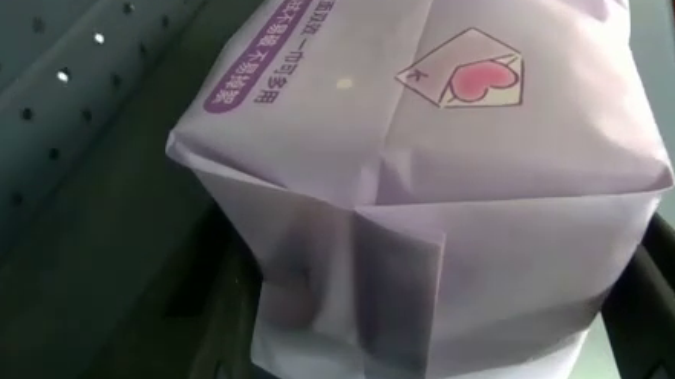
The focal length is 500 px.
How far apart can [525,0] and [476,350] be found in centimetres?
7.0

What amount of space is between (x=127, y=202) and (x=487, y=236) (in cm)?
19.0

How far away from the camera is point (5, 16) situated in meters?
0.191

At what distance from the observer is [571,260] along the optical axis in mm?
77

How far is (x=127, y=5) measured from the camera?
24.9 cm

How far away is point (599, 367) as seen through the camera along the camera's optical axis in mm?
176

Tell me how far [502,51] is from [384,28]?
0.024 m

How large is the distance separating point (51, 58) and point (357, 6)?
16.0 cm

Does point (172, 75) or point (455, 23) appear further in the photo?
point (172, 75)

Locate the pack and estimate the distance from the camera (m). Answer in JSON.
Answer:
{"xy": [430, 133], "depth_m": 0.079}

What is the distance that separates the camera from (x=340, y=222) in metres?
0.077

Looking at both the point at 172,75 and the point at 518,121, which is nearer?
the point at 518,121

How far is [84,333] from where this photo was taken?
197 millimetres

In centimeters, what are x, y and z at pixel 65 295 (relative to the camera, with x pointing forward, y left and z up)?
(20.5, 10.4, -4.1)

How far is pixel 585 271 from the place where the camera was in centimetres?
7.9

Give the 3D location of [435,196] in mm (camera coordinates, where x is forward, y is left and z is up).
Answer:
(73, -14, -1)

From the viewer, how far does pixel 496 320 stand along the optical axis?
0.088 metres

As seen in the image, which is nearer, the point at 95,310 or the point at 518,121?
the point at 518,121
